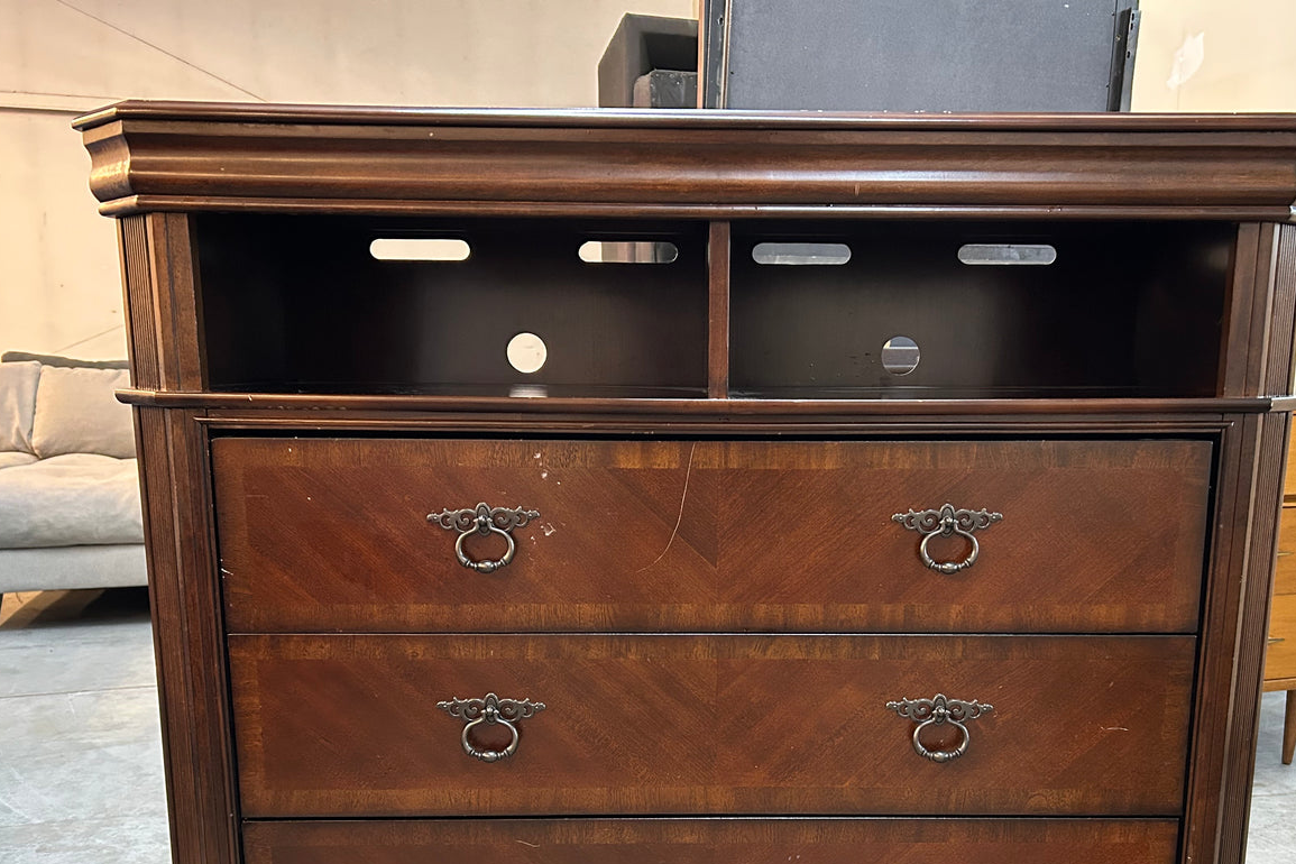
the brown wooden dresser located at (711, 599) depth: 1.47 m
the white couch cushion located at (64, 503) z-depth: 3.90 m
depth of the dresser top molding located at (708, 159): 1.37 m
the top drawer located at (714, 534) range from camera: 1.45 m
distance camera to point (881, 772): 1.51 m
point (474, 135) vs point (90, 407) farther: Point (90, 407)
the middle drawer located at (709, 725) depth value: 1.49 m
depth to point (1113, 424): 1.44 m
